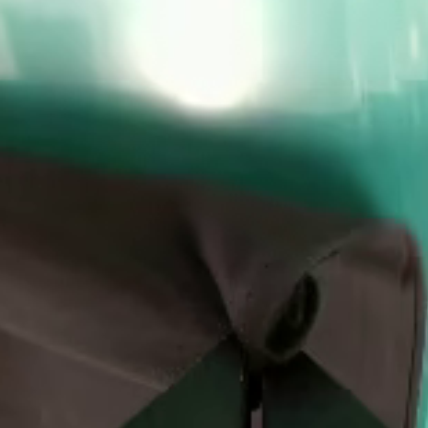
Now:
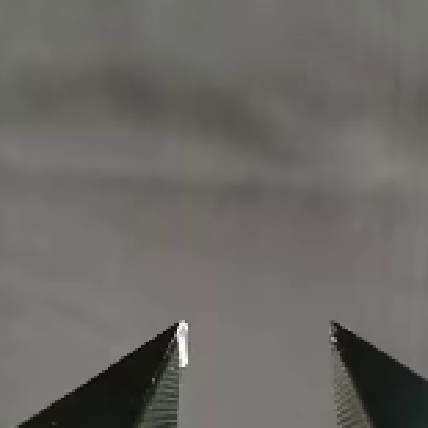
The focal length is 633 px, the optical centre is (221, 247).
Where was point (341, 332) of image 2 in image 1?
on the gripper
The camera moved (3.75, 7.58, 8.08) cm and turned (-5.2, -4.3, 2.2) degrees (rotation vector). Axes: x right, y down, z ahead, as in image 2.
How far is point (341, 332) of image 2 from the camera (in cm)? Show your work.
Match in image 1: it moves with the camera, so can't triangulate
Depth by eye ≈ 15.7 cm
